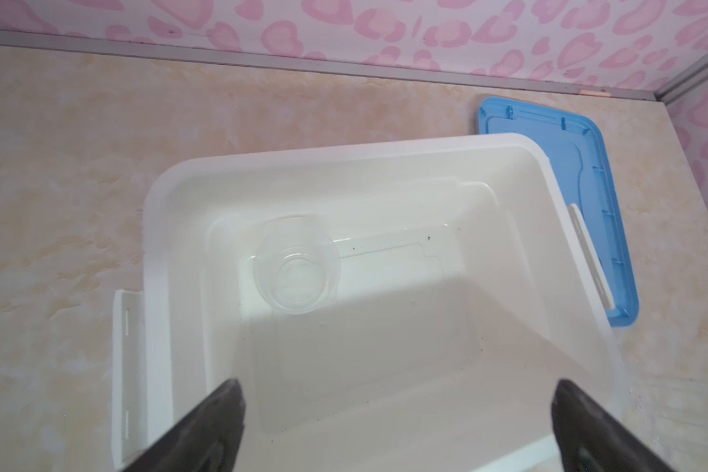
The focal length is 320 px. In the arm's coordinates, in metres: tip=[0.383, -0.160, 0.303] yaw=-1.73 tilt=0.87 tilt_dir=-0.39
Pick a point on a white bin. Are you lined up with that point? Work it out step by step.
White bin: at (399, 386)
Going straight down, the gripper lands at: (322, 361)
Gap right in the picture: about 0.089 m
Gap up in the picture: about -0.026 m
Picture right, in the arm's axes = (cos(yaw), sin(yaw)) = (cos(-1.73), sin(-1.73)) = (-0.159, -0.987)
Picture up, in the arm's axes = (-sin(yaw), cos(yaw)) = (0.987, -0.159)
Move = gap right * picture right + gap up * picture up = 0.089 * (-0.159, -0.987) + (-0.026) * (0.987, -0.159) = (-0.040, -0.084) m
Goal = tip + move = (0.383, -0.160) + (-0.040, -0.084) = (0.343, -0.244) m
Distance to move = sqrt((-0.040)^2 + (-0.084)^2) = 0.093 m
Lined up (within 0.02 m)? 0.093 >= 0.02, so no
